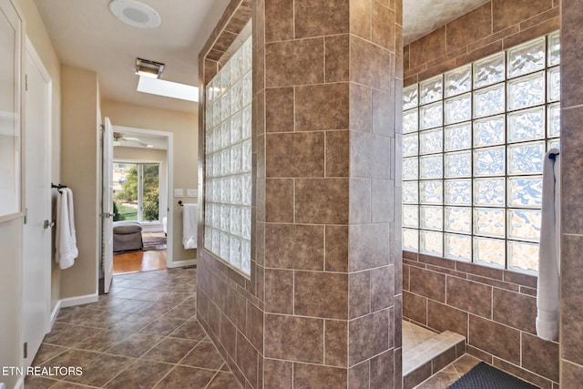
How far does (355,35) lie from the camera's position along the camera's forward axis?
1.25 m

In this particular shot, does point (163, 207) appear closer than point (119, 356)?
No

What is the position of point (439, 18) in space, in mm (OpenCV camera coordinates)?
(1132, -1345, 2104)

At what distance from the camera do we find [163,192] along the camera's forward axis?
8.35 meters

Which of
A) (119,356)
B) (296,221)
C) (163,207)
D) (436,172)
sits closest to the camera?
(296,221)

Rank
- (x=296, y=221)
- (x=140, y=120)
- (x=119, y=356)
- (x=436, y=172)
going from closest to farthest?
(x=296, y=221)
(x=119, y=356)
(x=436, y=172)
(x=140, y=120)

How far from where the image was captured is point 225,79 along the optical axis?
2.03 metres

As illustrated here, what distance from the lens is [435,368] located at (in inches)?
71.1

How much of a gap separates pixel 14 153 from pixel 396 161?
2.02m

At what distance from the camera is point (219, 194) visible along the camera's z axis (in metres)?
2.10

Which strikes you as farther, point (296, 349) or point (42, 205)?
point (42, 205)

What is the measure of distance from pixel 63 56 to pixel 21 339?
7.95 ft

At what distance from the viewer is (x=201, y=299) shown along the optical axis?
93.1 inches

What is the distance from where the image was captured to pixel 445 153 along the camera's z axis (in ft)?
7.29

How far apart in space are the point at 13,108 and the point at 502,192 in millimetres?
2954

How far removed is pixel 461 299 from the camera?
207cm

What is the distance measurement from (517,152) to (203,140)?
2344 mm

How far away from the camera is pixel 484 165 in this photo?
198 centimetres

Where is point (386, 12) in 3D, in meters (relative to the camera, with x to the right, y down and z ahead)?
(0.47, -0.90, 1.37)

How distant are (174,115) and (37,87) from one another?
7.54 feet

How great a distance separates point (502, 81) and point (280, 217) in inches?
71.7

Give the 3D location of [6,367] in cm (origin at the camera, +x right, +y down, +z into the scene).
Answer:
(-141, 86, 136)

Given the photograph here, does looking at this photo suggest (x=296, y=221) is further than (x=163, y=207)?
No
